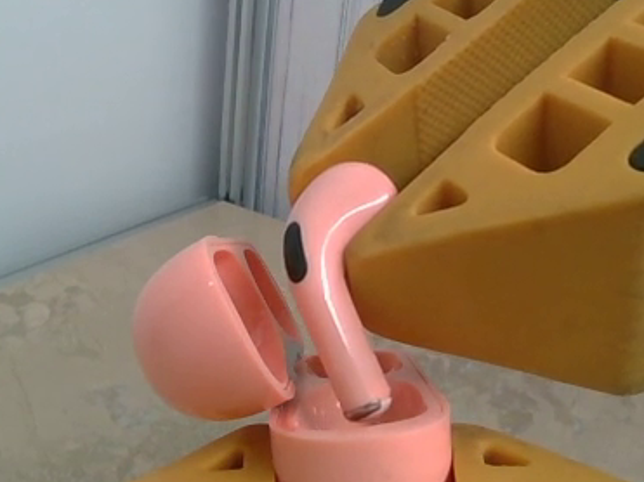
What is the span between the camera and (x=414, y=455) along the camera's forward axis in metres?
0.071

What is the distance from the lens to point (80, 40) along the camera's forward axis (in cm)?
75.3

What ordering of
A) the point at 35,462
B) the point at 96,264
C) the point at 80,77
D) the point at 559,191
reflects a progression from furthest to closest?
the point at 80,77 > the point at 96,264 > the point at 35,462 > the point at 559,191

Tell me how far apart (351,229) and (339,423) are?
23 millimetres

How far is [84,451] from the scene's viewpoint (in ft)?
1.533

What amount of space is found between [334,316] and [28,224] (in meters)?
0.774

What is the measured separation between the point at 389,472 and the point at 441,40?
0.061m

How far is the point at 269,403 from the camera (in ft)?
0.251

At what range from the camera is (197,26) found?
2.933 feet

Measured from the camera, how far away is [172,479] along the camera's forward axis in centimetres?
7.6

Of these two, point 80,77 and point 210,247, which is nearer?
point 210,247

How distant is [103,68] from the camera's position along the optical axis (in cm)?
79.0

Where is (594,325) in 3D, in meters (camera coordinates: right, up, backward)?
(0.032, -0.010, -0.077)

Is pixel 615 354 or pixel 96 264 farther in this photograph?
pixel 96 264

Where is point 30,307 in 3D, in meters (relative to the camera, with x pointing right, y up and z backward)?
(-0.261, -0.059, -0.622)

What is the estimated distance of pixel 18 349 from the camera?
56.3 cm

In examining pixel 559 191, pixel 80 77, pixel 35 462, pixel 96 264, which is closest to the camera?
pixel 559 191

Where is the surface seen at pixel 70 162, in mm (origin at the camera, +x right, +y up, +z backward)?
(-292, 92, -798)

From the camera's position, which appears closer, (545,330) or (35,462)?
(545,330)

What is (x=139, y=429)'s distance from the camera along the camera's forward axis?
492mm

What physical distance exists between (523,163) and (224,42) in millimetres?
904

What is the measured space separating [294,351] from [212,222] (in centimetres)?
76.1
